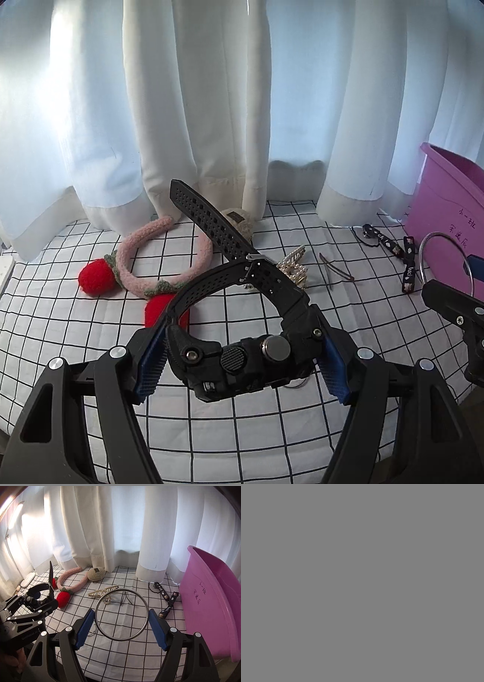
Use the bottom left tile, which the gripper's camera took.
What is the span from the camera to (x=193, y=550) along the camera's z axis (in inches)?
7.77

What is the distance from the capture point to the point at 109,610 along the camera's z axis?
0.949ft

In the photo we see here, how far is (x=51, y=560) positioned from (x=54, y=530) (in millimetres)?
272

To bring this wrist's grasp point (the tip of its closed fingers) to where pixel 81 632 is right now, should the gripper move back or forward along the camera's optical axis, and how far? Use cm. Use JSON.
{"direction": "back", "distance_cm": 5.7}

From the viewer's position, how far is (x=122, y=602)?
309mm

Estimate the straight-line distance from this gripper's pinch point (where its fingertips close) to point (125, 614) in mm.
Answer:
156

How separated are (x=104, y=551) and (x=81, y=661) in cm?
37.8

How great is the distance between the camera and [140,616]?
0.899 ft

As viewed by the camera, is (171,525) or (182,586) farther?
(182,586)

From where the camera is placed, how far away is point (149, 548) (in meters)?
0.264

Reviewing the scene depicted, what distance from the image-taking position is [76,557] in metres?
0.381

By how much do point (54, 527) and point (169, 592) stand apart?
0.562 metres

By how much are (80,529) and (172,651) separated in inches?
16.74

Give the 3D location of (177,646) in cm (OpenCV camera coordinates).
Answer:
(4.3, 4.3, 5.0)

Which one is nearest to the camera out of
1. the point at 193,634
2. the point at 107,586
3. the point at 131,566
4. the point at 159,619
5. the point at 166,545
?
the point at 159,619

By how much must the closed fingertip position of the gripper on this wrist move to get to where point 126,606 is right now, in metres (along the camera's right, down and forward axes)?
(0.016, 0.022, 0.170)

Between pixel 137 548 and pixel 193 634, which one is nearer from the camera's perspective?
pixel 193 634

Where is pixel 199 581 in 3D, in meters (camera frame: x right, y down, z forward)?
(0.209, -0.018, 0.181)

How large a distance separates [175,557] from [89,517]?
1.247 feet

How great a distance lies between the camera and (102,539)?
293 mm

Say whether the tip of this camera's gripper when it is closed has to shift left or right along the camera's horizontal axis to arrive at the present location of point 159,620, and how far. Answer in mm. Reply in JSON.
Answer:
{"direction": "right", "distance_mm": 39}

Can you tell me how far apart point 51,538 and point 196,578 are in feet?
1.947

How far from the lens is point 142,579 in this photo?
0.373 meters

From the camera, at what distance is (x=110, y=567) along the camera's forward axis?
394mm

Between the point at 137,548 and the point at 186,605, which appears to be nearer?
the point at 186,605

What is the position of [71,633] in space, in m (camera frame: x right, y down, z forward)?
(-0.044, 0.039, 0.066)

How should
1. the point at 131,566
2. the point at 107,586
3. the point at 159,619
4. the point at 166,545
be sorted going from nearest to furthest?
1. the point at 159,619
2. the point at 166,545
3. the point at 107,586
4. the point at 131,566
